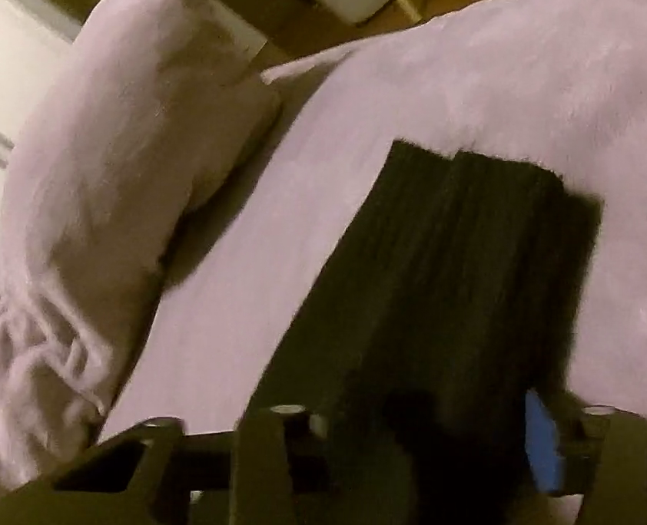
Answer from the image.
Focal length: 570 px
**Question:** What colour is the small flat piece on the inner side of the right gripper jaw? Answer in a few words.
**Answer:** Blue

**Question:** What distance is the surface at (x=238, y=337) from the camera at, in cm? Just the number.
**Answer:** 30.4

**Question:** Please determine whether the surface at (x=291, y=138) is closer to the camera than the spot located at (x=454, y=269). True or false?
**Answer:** false

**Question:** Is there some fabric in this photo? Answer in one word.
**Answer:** Yes

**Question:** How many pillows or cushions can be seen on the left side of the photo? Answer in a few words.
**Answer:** One

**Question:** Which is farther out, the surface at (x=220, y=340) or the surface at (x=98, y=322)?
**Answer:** surface at (x=98, y=322)

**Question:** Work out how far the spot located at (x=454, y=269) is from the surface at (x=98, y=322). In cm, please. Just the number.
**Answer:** 36.1

